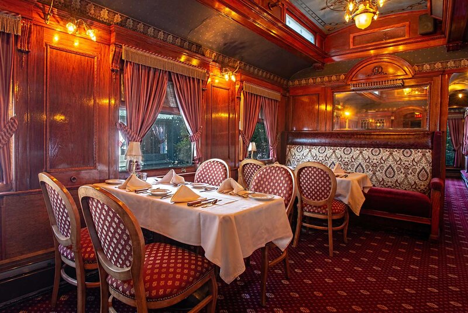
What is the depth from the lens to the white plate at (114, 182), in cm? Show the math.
Edges: (104, 181), (124, 182)
Actual size across the view: about 21.6 cm
Size in the image = sqrt((124 - 104)^2 + (182 - 181)^2) = 20 px
Focal length: about 290 px
Distance from the camera = focal length * actual size / size in the image = 290 * 21.6 / 20 = 313.2 cm
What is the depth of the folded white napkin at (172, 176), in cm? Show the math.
Edges: (159, 180), (184, 182)
Actual size across the view: about 29.2 cm
Size in the image = sqrt((184 - 159)^2 + (182 - 180)^2) = 25 px
Distance from the camera = focal length * actual size / size in the image = 290 * 29.2 / 25 = 338.7 cm
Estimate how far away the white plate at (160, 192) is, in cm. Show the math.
Edges: (147, 192), (171, 192)
Actual size across the view: about 21.3 cm
Size in the image = 171 - 147 = 24 px
Distance from the camera = focal length * actual size / size in the image = 290 * 21.3 / 24 = 257.4 cm
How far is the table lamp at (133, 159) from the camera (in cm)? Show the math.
Edges: (130, 141), (135, 172)
Actual size across the view: about 34.7 cm
Size in the image = sqrt((135 - 130)^2 + (172 - 141)^2) = 31 px
Distance from the camera = focal length * actual size / size in the image = 290 * 34.7 / 31 = 324.6 cm
